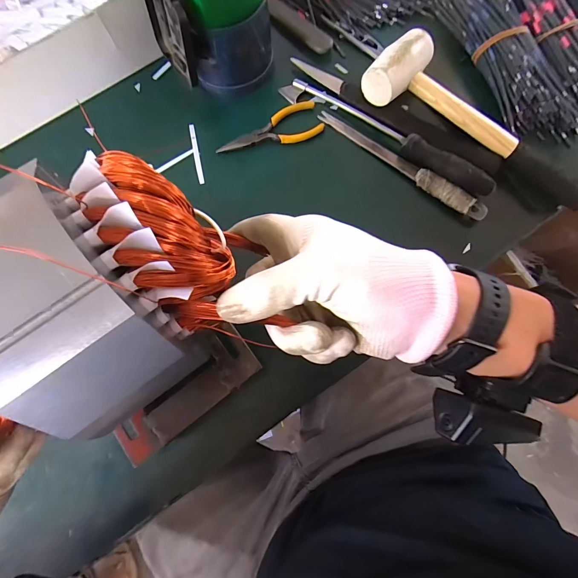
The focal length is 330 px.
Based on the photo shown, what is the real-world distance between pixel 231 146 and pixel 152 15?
0.158 meters

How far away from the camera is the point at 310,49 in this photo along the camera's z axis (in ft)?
1.322

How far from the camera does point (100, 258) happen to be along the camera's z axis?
0.159 meters

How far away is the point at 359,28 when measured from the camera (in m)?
0.406

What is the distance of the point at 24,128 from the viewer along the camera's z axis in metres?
0.378

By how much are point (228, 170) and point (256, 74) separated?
12.6 centimetres

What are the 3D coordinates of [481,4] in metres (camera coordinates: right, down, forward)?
(0.218, -0.322, 0.370)

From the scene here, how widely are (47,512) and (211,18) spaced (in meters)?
0.477

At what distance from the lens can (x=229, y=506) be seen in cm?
42.3

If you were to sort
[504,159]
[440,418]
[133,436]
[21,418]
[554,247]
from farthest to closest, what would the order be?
[554,247] > [504,159] > [133,436] > [440,418] > [21,418]

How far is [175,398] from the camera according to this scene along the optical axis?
0.280m

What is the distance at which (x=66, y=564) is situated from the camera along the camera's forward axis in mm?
278

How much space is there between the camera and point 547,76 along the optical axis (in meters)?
0.347

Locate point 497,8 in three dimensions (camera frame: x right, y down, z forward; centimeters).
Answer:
(23.2, -31.1, 36.3)

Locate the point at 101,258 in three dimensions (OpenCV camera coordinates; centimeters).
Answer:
(-9.1, -1.5, 16.0)

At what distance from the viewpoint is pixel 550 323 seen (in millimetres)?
184

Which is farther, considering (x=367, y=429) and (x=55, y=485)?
(x=367, y=429)

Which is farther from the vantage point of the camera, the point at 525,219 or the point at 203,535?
the point at 203,535

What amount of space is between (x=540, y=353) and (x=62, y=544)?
395mm

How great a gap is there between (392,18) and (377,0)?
0.029 m

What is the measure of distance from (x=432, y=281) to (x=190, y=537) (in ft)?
1.441

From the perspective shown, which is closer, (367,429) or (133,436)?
(133,436)

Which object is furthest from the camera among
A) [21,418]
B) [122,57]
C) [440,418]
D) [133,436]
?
[122,57]
